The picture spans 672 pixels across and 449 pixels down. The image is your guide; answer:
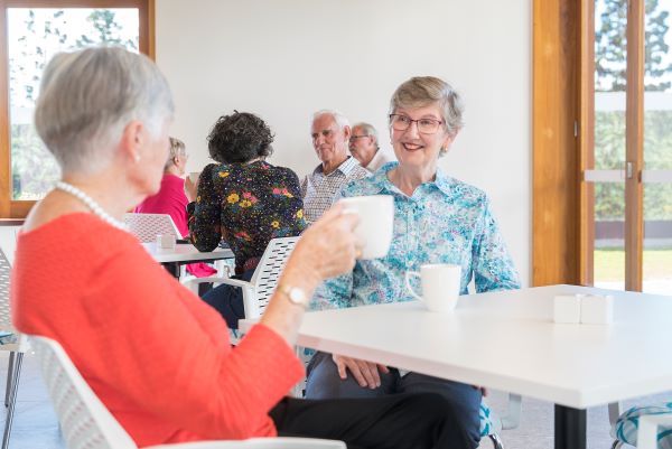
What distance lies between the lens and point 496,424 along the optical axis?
2402 mm

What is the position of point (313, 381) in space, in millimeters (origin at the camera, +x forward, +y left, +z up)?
(2227, 53, -362)

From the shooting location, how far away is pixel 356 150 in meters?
6.28

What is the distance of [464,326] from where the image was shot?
71.7 inches

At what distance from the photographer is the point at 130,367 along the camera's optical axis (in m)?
1.27

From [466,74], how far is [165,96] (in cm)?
517

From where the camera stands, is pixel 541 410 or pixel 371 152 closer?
pixel 541 410

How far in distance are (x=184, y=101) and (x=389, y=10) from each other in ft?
5.11

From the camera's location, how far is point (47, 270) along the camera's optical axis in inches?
51.6

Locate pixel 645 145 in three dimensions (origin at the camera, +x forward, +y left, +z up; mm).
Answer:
(5141, -1652, 424)

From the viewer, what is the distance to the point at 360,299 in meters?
2.44

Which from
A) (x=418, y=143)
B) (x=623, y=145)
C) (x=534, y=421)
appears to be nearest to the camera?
(x=418, y=143)

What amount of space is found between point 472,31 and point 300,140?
1373mm

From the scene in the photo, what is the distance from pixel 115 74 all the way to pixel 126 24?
5.78 m

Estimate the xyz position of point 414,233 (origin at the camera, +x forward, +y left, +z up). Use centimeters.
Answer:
(245, -20, -2)

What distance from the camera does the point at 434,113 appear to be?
256 cm

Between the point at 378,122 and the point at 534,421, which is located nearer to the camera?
the point at 534,421

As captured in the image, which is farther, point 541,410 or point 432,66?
point 432,66

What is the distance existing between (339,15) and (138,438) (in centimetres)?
549

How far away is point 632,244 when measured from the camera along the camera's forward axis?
17.2 feet

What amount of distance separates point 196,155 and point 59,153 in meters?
5.40

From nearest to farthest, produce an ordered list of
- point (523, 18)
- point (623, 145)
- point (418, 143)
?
point (418, 143) < point (623, 145) < point (523, 18)

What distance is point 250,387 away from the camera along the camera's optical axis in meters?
1.32
